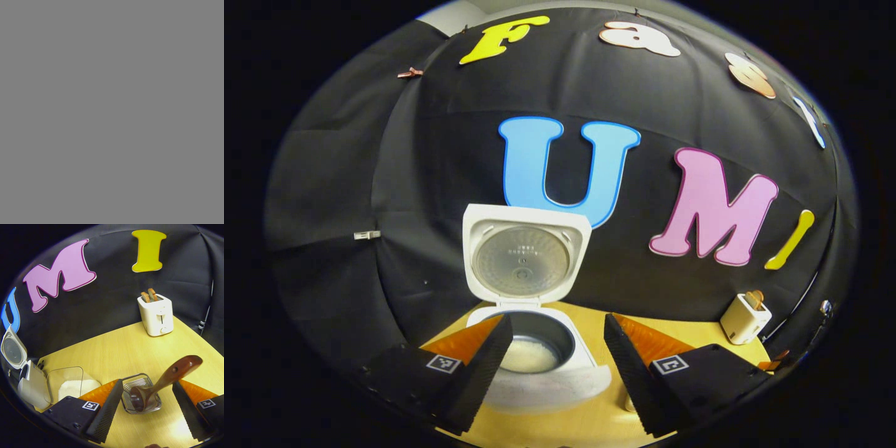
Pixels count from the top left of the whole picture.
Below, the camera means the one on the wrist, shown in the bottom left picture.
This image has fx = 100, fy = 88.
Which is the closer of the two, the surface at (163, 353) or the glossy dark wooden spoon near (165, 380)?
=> The glossy dark wooden spoon near (165, 380) is nearer the lens.
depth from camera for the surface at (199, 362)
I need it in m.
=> Maybe 0.074 m.
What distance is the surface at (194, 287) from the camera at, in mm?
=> About 349 mm.
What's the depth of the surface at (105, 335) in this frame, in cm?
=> The camera is 58.4 cm from the surface at (105, 335).
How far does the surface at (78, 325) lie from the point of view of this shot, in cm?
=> I'd say 53.0 cm.
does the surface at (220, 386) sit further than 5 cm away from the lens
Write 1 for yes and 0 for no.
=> 1
